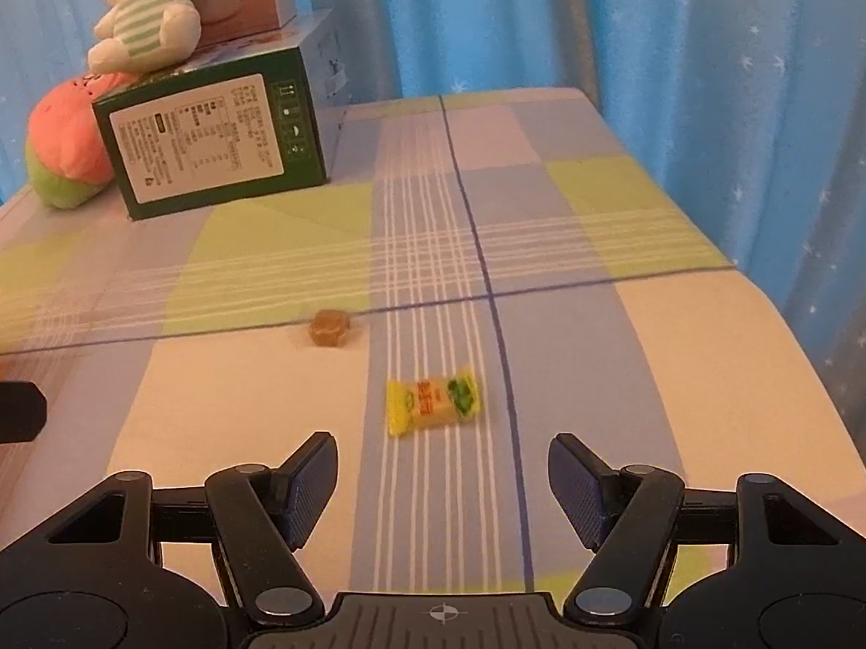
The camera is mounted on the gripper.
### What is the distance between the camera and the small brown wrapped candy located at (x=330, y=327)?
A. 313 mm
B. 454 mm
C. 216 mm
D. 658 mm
A. 313 mm

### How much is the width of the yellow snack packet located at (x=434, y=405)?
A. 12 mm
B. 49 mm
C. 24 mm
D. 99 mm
C. 24 mm

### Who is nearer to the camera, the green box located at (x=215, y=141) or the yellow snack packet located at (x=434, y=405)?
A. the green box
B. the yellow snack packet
B. the yellow snack packet

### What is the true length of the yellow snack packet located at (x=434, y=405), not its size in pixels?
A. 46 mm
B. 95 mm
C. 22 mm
A. 46 mm

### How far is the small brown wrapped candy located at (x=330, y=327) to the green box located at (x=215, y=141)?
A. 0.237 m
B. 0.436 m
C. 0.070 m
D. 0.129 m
A. 0.237 m

